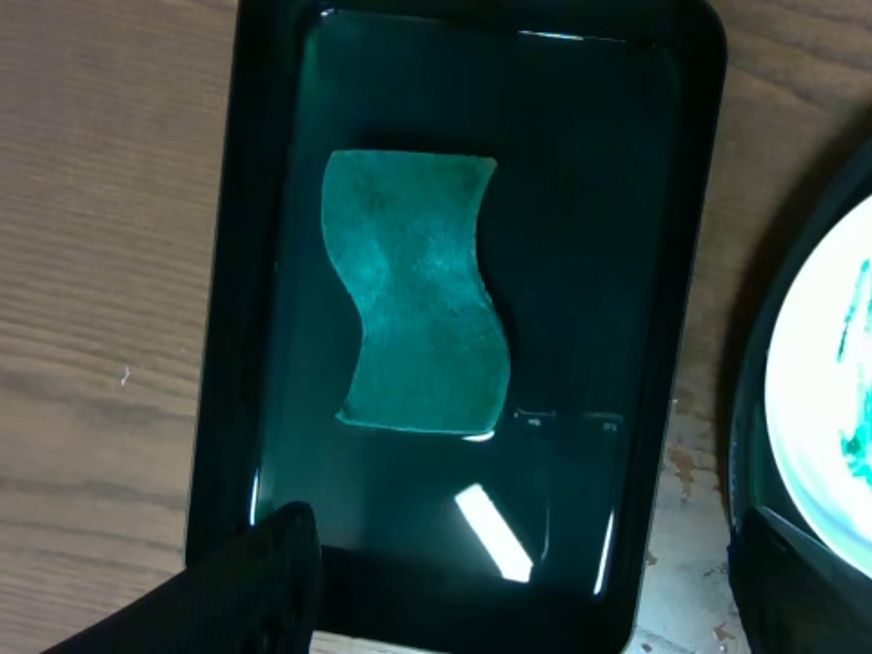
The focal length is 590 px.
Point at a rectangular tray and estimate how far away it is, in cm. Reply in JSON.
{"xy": [667, 273], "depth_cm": 26.0}
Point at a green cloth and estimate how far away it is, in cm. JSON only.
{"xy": [416, 293], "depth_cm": 24.5}
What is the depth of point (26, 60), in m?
0.281
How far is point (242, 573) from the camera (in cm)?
7.3
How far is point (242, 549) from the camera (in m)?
0.075
